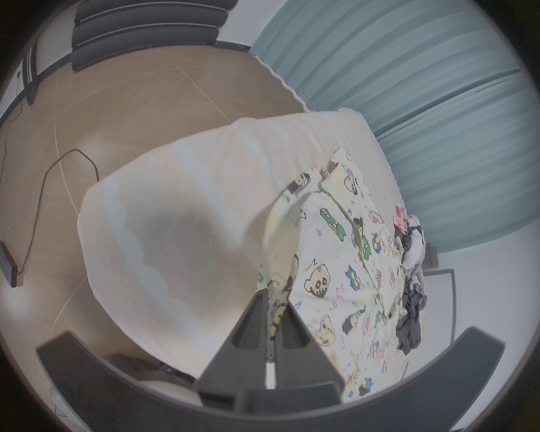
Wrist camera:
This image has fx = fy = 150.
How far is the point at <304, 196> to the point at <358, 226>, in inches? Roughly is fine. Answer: About 5 in.
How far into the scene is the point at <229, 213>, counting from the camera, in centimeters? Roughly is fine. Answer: 13 cm.
